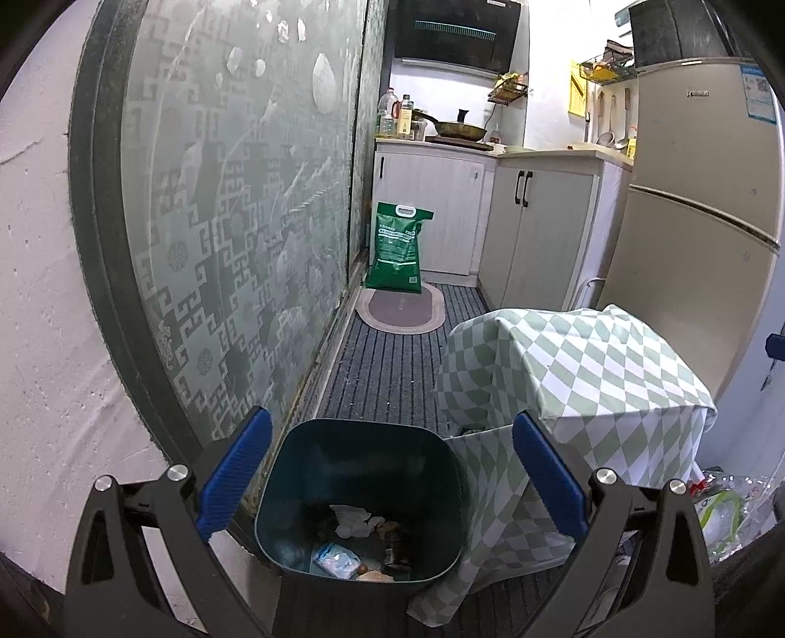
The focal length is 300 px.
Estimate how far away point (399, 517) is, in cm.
50.3
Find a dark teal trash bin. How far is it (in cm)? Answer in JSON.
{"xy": [399, 472], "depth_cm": 44.4}
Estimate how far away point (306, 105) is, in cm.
42.5
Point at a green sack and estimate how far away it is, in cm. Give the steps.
Position in the image: (396, 257)
Opposite edges: (393, 289), (405, 206)
Apparent size = √((405 - 393)² + (289 - 206)²) = 84 px
True size ≈ 41.8 cm
Depth = focal length · true size / apparent size = 300 · 41.8 / 84 = 149.3 cm
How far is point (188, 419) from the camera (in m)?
0.24
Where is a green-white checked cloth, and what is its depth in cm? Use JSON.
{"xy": [598, 377], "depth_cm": 25.9}
